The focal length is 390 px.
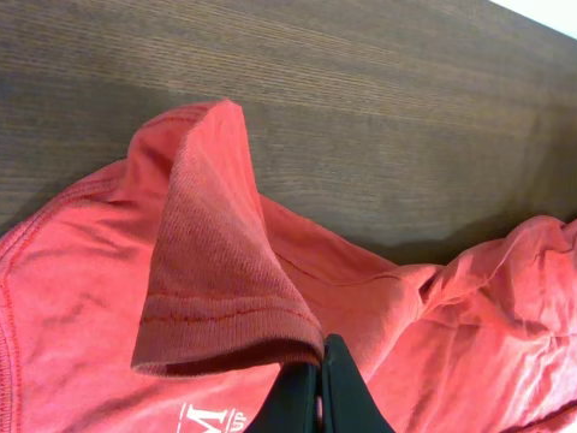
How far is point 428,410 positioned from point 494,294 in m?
0.136

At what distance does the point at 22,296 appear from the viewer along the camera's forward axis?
0.201 metres

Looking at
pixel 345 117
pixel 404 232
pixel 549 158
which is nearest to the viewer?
pixel 345 117

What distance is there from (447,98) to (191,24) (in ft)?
0.794

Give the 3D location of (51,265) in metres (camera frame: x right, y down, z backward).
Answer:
(-0.119, 0.025, -0.208)

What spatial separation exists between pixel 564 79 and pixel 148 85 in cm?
51.4

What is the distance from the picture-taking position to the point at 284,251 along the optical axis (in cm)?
26.6

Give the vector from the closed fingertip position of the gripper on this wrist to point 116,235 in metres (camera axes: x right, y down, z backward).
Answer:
(-0.102, -0.024, -0.128)

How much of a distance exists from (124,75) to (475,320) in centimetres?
35.8

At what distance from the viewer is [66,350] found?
0.209 m

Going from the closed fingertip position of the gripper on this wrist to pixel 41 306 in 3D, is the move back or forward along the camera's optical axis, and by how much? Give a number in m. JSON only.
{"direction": "forward", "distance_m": 0.110}

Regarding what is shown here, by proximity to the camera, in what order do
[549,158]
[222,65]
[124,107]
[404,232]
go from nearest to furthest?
[124,107]
[222,65]
[404,232]
[549,158]

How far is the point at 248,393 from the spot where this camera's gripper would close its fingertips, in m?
0.181

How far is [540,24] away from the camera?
0.452m

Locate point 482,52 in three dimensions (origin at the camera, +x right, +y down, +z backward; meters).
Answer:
(0.205, -0.173, -0.393)

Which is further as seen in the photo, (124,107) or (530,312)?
(530,312)

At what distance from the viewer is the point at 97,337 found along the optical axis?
21.6cm

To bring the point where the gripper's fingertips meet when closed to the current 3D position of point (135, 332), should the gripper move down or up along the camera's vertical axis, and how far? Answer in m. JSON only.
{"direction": "down", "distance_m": 0.031}

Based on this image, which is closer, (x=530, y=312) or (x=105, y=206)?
(x=105, y=206)

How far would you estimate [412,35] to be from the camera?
0.344m

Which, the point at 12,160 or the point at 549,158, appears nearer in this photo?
the point at 12,160

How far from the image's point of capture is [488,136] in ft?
1.285

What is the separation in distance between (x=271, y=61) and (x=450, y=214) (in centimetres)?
21.3

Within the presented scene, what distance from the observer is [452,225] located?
1.177 feet

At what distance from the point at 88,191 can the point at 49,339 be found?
77 mm

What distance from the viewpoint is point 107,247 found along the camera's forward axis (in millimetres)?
221

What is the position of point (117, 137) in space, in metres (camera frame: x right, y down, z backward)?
(-0.095, -0.044, -0.227)
